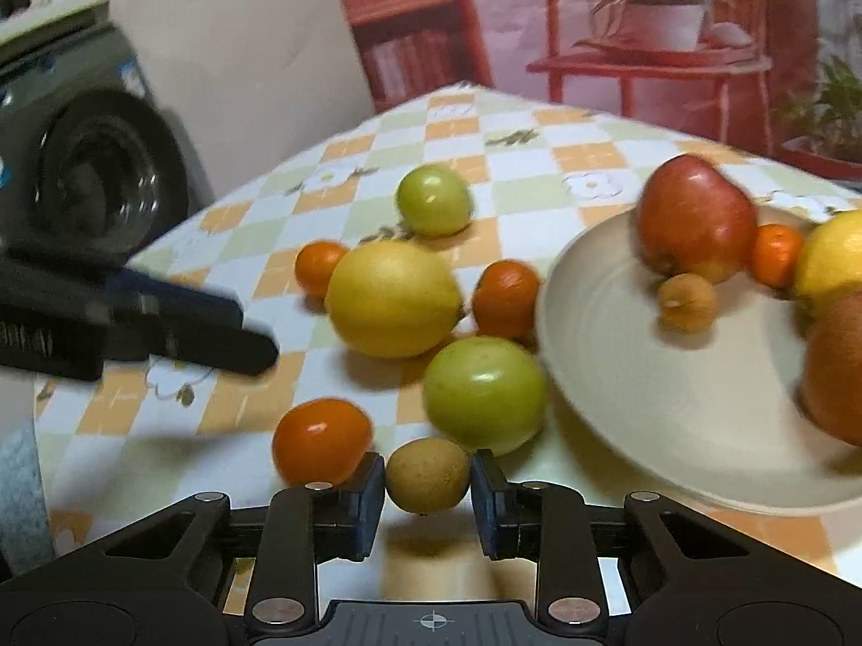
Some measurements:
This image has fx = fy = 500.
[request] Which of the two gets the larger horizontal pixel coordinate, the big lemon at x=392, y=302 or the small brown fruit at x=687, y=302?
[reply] the small brown fruit
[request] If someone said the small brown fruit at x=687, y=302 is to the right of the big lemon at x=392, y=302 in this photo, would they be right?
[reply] yes
